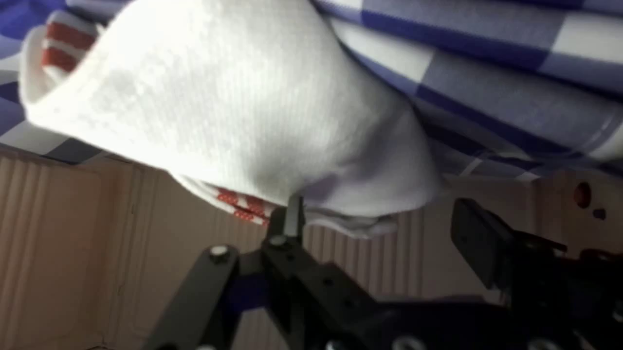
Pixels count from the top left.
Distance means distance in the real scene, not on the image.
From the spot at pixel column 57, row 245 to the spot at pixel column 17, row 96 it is 18.0 cm.
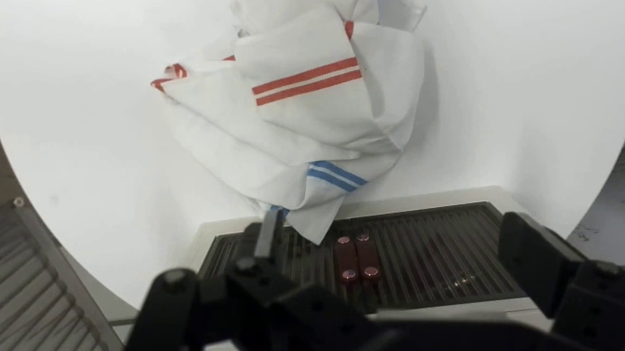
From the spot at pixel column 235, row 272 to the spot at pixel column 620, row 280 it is 11.1 cm.
